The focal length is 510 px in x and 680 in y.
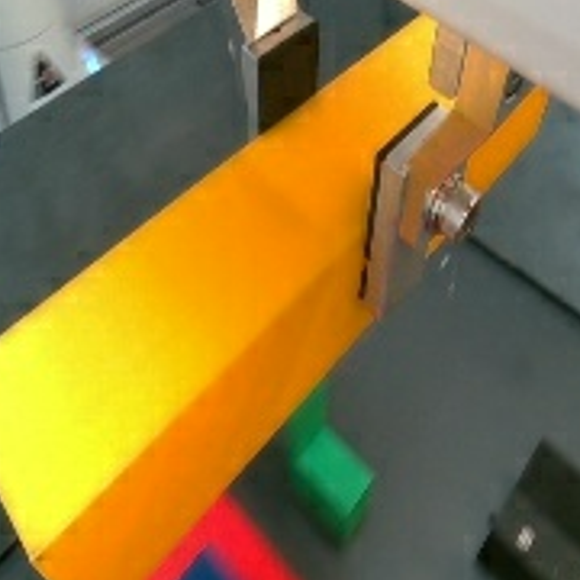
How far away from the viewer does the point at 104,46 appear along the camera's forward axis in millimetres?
866

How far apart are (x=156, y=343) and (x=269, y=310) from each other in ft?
0.088

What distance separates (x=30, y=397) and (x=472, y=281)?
0.494 metres

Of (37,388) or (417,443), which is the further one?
(417,443)

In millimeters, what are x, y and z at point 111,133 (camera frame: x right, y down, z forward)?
(-155, -101, 446)

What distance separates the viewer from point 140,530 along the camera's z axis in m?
0.112

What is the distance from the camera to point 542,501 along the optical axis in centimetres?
39.3

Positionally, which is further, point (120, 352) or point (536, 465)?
point (536, 465)

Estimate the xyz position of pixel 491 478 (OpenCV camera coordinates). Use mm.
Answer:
(172, 121, 419)

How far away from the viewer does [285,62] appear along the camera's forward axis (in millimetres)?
150

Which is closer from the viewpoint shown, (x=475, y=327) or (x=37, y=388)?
(x=37, y=388)

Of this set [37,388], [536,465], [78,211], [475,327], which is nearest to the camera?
[37,388]

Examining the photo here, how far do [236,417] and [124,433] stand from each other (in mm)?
30

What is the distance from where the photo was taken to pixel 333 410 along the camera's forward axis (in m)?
0.457

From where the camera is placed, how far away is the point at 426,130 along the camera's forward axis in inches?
4.82

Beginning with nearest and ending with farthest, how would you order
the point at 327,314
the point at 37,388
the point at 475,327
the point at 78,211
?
the point at 37,388, the point at 327,314, the point at 78,211, the point at 475,327

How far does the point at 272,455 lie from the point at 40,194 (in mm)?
250

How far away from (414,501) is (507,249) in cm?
24.7

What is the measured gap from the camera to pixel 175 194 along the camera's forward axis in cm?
47.7

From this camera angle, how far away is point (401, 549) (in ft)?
1.278

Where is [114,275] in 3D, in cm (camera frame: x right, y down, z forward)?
(-4.3, -0.3, 12.4)

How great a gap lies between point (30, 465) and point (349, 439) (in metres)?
0.364

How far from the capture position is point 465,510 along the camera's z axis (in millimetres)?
404
